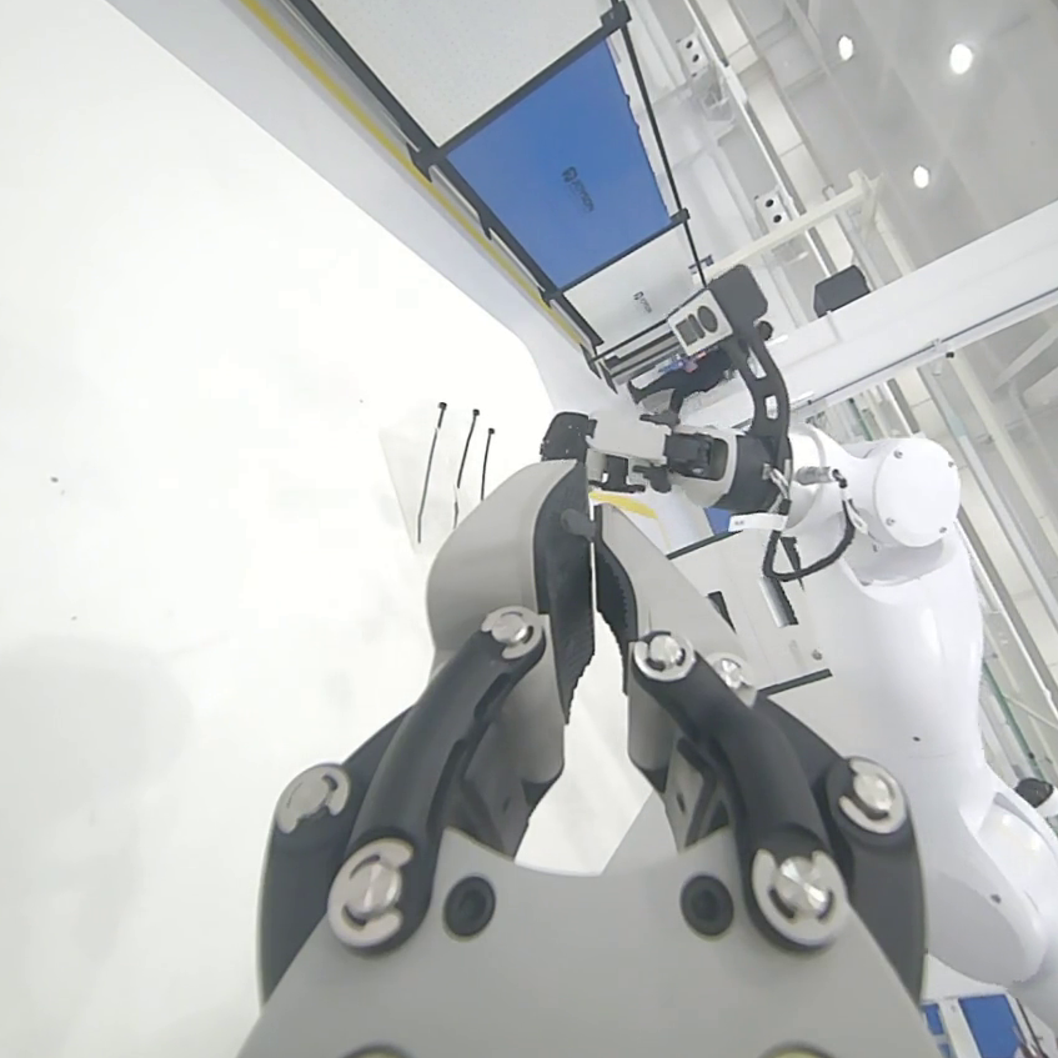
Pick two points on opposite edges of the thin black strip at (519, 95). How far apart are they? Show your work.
Actual size ≈ 80.3 cm
Edges: (450, 152), (627, 8)
Apparent size = √((627 - 450)² + (152 - 8)²) = 228 px
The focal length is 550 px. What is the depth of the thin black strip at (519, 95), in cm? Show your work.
Depth = focal length · actual size / apparent size = 550 · 80.3 / 228 = 193.7 cm
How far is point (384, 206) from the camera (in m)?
1.939
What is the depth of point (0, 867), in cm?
14.9
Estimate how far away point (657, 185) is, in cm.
257.0
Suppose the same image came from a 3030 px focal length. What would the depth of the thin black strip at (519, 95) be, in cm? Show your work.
Depth = focal length · actual size / apparent size = 3030 · 80.3 / 228 = 1067.1 cm
